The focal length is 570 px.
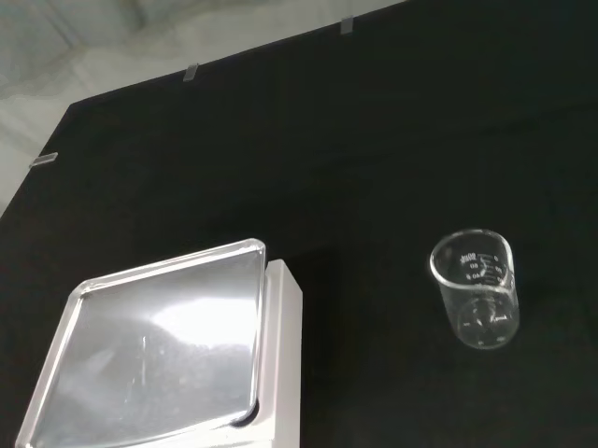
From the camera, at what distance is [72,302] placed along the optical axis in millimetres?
494

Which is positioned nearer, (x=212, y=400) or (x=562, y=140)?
(x=212, y=400)

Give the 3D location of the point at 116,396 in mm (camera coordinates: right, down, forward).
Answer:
(-133, 123, 413)

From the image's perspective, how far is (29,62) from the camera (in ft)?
3.90

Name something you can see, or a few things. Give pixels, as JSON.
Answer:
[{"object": "beaker", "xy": [473, 289]}]

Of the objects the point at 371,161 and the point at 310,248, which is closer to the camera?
the point at 310,248

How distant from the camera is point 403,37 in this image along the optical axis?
0.76 meters

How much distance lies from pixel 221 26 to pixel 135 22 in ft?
0.56

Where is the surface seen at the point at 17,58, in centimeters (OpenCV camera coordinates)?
(-58.2, -34.3, 118.1)

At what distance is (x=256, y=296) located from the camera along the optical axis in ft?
1.41

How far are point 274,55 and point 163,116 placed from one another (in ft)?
0.62

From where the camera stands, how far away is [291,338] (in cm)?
44.6

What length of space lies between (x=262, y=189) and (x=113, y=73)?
2.384 feet

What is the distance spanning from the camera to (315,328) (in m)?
0.49

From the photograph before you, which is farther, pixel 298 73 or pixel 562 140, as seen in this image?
pixel 298 73

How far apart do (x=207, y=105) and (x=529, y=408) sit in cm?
59.9

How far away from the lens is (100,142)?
0.85 meters

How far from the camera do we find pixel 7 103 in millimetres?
1250
